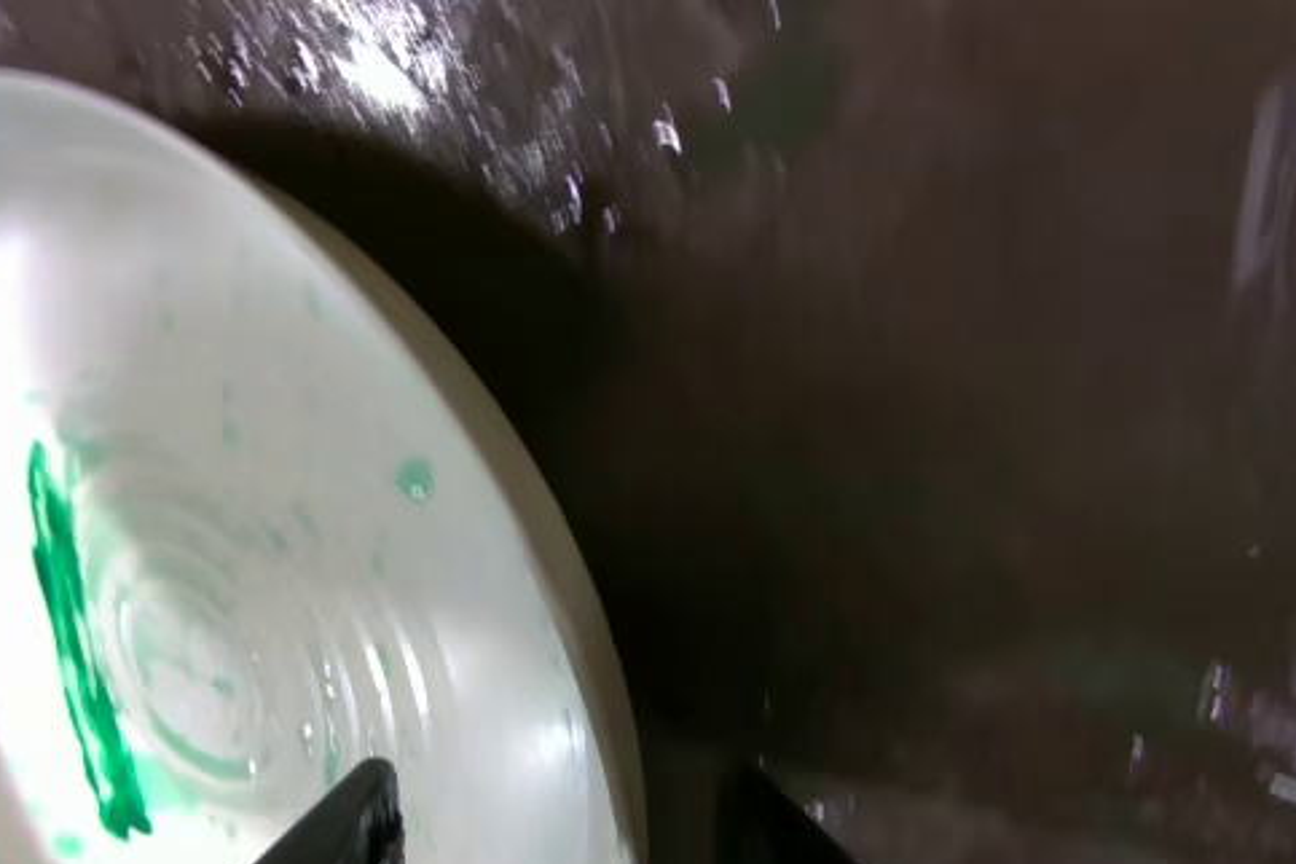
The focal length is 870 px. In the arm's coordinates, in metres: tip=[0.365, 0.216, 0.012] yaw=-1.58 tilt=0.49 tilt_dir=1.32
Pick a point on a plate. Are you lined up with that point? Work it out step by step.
Plate: pixel (245, 403)
Spot straight below the gripper: (596, 750)
Error right in the image ≈ -0.051 m
Error up in the image ≈ 0.036 m
Image right, in the arm's axes = (cos(yaw), sin(yaw)) = (cos(-1.58), sin(-1.58)) = (-0.009, -1.000)
Image up, in the arm's axes = (-sin(yaw), cos(yaw)) = (1.000, -0.009)
Move = error right × image right + error up × image up = -0.051 × (-0.009, -1.000) + 0.036 × (1.000, -0.009) = (0.036, 0.051) m
Target = tip + move = (0.365, 0.216) + (0.036, 0.051) = (0.401, 0.267) m
Distance to move = √(0.036² + 0.051²) = 0.062 m
Lined up (within 0.02 m)? 0.062 ≥ 0.02, so no
